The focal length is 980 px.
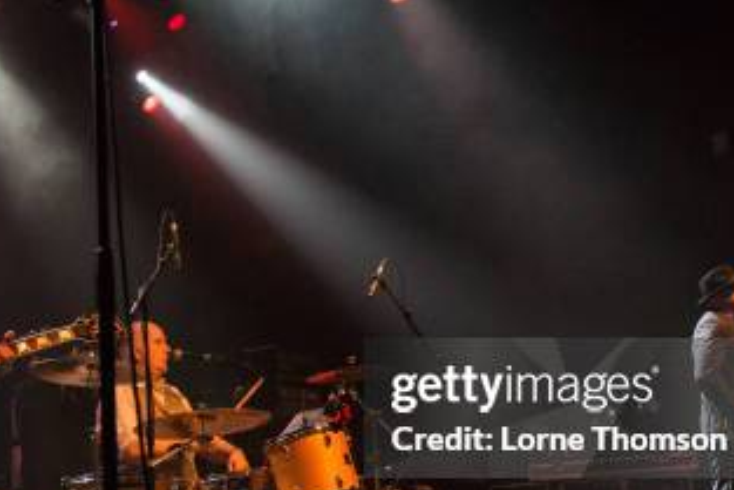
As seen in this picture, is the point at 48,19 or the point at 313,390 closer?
the point at 48,19

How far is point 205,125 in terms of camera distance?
10.2 m

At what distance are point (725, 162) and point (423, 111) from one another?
3440mm

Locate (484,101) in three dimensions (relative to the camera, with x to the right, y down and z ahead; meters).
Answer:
(1.41, -1.75, 12.30)

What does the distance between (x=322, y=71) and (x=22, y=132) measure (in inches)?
148

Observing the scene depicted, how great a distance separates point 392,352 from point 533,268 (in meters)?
2.27

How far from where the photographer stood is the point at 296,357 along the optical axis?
10583 mm

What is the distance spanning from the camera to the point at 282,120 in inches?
424

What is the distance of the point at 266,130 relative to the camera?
1062cm

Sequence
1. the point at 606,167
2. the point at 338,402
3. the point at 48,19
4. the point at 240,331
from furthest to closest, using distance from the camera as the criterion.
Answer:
the point at 606,167 → the point at 240,331 → the point at 48,19 → the point at 338,402

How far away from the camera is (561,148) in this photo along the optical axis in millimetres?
12597

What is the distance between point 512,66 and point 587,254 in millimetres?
2584

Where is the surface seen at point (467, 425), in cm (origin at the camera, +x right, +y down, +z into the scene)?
(116, 211, 1172)

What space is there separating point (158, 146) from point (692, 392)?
646 centimetres

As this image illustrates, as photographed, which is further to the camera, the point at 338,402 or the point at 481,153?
the point at 481,153

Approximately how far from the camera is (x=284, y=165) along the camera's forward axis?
36.0 ft

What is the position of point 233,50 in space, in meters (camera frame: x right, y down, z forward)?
(-1.35, -1.97, 9.85)

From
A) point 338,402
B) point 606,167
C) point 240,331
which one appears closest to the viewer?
point 338,402

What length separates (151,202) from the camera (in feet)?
31.7

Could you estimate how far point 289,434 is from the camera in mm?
5971

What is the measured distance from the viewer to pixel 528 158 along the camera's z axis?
41.7 feet

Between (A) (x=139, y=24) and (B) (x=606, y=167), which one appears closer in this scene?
(A) (x=139, y=24)

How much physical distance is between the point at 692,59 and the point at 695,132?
828 millimetres
